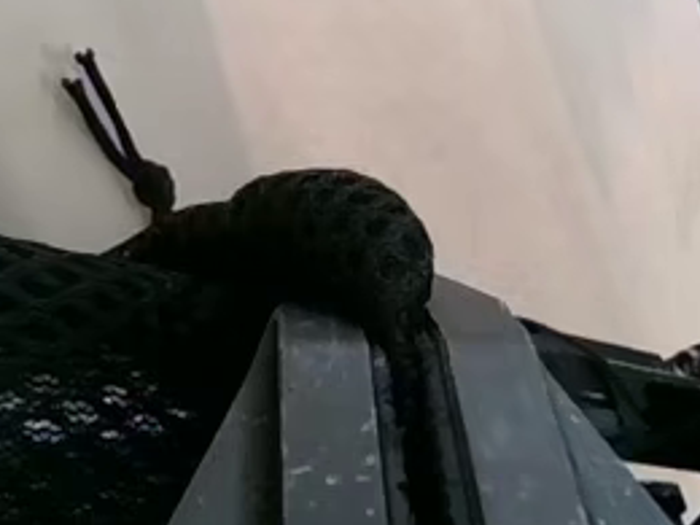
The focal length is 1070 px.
is the camera less than 5cm away from the spot at (x=634, y=494)
Yes or no? No.
Checking: how far is the spot at (x=399, y=114) from my camera right now? Measure in cm. A rough figure will do. 28cm.
Figure out the depth difference between the spot at (x=367, y=60) and the closer spot at (x=141, y=327)
Measure in cm. A rough figure will do. 17cm.
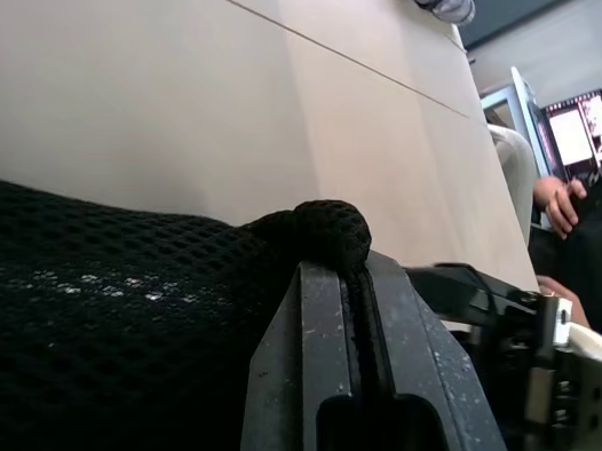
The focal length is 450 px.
is the camera less than 30cm away from the spot at (x=179, y=72)
Yes or no? Yes.
Checking: how far is the spot at (x=313, y=110) from my camera right now? Measure in cm. A rough figure will do. 25cm.
Figure out the depth difference between the spot at (x=432, y=13) and the closer spot at (x=110, y=264)
Measure in cm. A rough figure will do. 43cm.
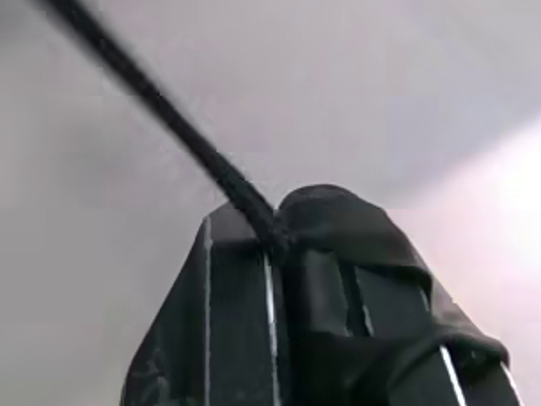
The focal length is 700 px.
is the camera less than 14cm away from the spot at (x=329, y=298)
Yes or no? Yes.
Checking: how far is the spot at (x=430, y=318) from my camera right now? Measure in cm. A rough figure will do. 7cm.
